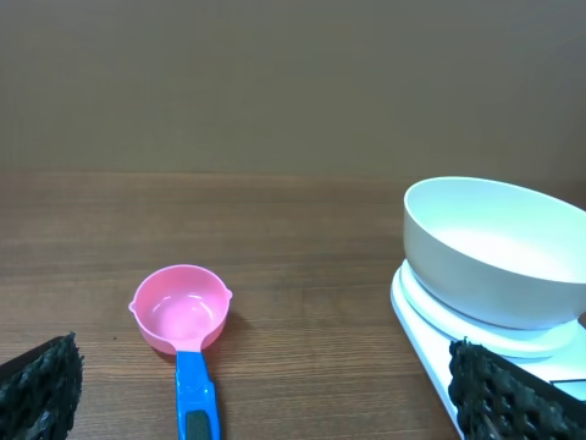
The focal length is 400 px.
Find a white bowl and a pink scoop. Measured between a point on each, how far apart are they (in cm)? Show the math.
White bowl: at (515, 257), depth ≈ 37.3 cm
Pink scoop: at (180, 304), depth ≈ 34.3 cm
Gap across the image ≈ 31.3 cm
Depth gap = 37.3 - 34.3 = 3.0 cm
Straight-line distance = √(gap across the image² + depth gap²) = √(31.3² + 3.0²) = 31.4 cm
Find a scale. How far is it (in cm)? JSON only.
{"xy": [559, 353], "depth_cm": 30.3}
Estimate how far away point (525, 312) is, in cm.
27.0
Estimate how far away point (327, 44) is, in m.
0.54
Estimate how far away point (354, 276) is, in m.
0.41
